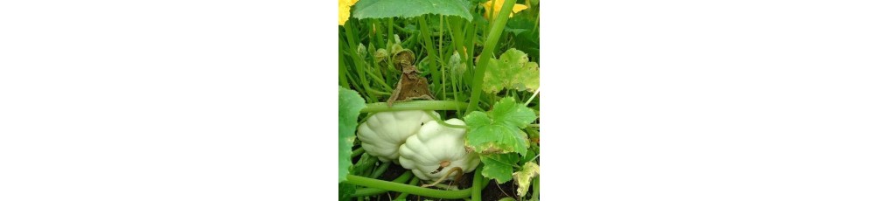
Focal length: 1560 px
Q1. I'd like the distance from the camera to the yellowing leaf located at (500,128).
A1. 2.80 meters

Q2. Verify: width of the thick green stem located at (415,107) > 0.006 meters? True or false?
A2. True

Q3. What's the camera depth reading for the green leaf located at (347,128)?
A3. 2.66 meters

Q4. So how far away from us is the thick green stem located at (415,107) in this picture?
A4. 2.83 meters

Q5. From this vantage point, how far off is the white squash fruit located at (390,132)?
A5. 2.85 meters

